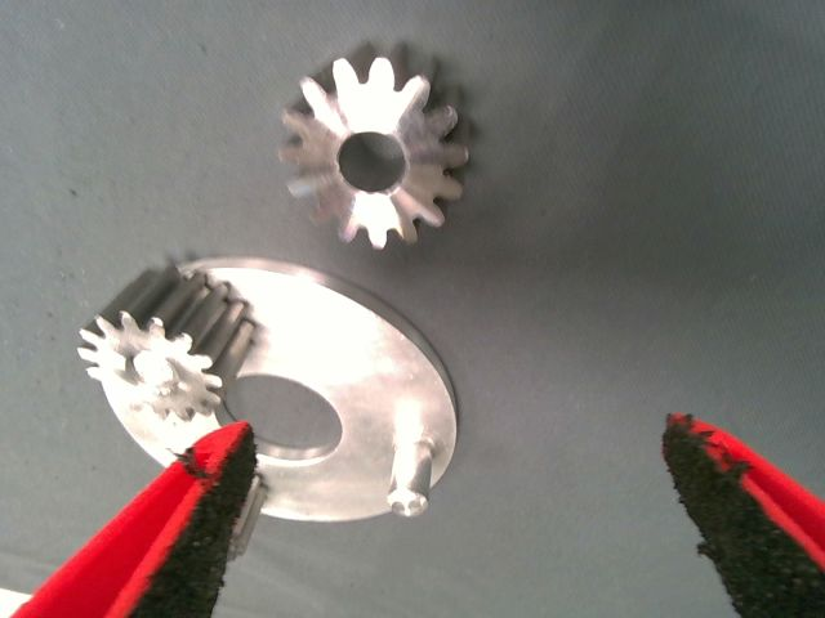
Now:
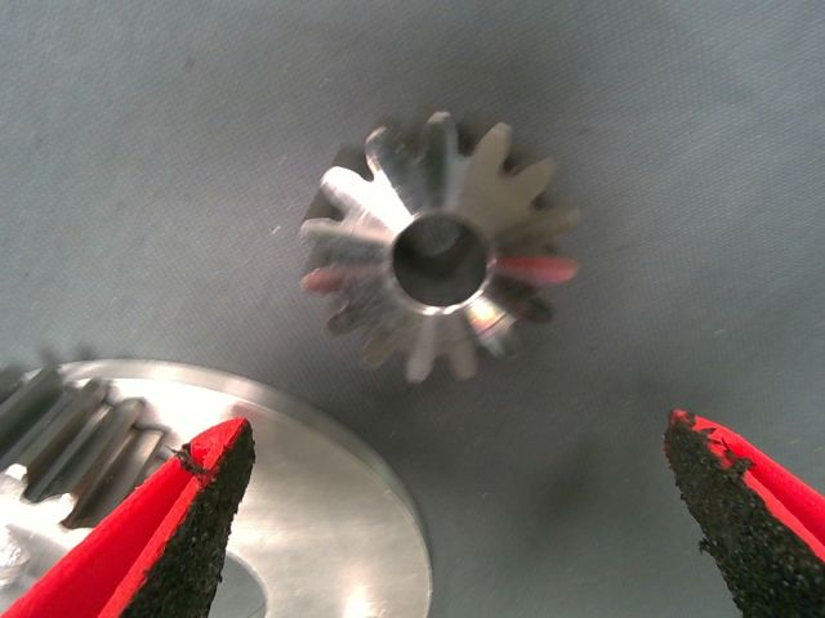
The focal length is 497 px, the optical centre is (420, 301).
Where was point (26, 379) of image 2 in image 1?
[159, 273]
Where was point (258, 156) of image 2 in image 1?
[262, 104]
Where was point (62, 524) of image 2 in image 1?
[188, 354]
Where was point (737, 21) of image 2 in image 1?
out of view
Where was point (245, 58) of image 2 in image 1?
[236, 37]
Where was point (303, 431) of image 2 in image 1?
[336, 296]
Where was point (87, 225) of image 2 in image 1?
[171, 171]
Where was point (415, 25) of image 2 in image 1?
out of view
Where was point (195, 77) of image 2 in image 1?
[209, 58]
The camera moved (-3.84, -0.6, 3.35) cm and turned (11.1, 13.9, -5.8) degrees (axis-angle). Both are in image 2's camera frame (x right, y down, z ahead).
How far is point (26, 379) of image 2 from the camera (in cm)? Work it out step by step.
Same point in image 1: (159, 273)
Lens distortion: small
With the camera's turn undone = (159, 273) rotated by (-11.1, -13.9, 5.8) degrees = (-22, 336)
Disparity in x = -22 - 26 = -48 px
Pixels from centre = -22 - 420 = -442 px
Depth = (focal length * move right - pixels from centre * move ahead) / disparity = (497 * (-3.84) - (-442) * 3.35) / (-48) = (-1908.48 - (-1480.7)) / (-48) = -427.78 / (-48) = 8.9 cm
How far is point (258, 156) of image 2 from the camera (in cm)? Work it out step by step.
Same point in image 1: (262, 104)
Lens distortion: small
With the camera's turn undone = (262, 104) rotated by (-11.1, -13.9, 5.8) degrees = (148, 173)
Disparity in x = 148 - 258 = -110 px
Pixels from centre = 148 - 420 = -272 px
Depth = (focal length * move right - pixels from centre * move ahead) / disparity = (497 * (-3.84) - (-272) * 3.35) / (-110) = (-1908.48 - (-911.2)) / (-110) = -997.28 / (-110) = 9.1 cm
